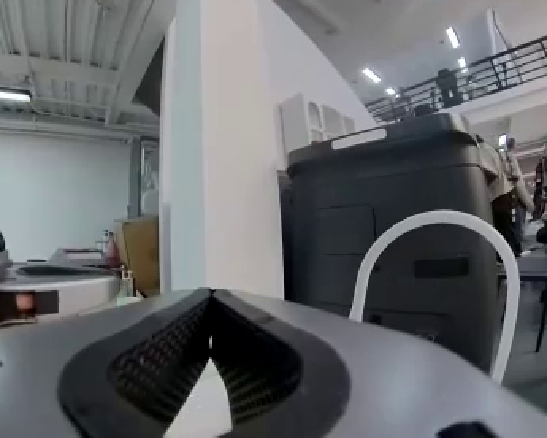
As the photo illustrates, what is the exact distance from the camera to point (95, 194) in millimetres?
3062

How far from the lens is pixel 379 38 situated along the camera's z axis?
4.470 m

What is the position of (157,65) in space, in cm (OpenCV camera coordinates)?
(-109.8, -150.9, 187.1)

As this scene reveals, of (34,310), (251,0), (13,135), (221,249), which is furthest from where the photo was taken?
(13,135)

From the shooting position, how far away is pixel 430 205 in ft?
1.689

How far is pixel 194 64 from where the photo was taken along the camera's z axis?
0.530m

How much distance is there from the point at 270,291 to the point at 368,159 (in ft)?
1.345

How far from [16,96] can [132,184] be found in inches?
72.27

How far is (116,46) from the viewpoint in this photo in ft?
5.525

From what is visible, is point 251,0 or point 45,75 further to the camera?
point 45,75

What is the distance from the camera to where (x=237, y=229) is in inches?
22.24

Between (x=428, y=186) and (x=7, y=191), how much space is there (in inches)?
176.90

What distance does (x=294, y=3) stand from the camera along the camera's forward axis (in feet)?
11.274

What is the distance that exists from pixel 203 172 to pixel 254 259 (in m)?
0.248

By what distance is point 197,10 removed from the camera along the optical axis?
1.686 feet

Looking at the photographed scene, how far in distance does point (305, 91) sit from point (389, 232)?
94.35 inches

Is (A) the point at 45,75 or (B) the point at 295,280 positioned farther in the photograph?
(A) the point at 45,75

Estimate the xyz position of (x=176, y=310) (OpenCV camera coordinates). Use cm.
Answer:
(-3.6, 3.6, 8.7)

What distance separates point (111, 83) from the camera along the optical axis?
6.773 feet

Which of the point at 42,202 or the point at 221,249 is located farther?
the point at 42,202

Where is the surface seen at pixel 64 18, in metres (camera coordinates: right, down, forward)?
(-1.757, -1.731, 1.113)

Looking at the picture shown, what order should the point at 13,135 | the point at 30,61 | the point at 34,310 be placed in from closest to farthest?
the point at 34,310
the point at 30,61
the point at 13,135

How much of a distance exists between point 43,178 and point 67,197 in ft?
1.618
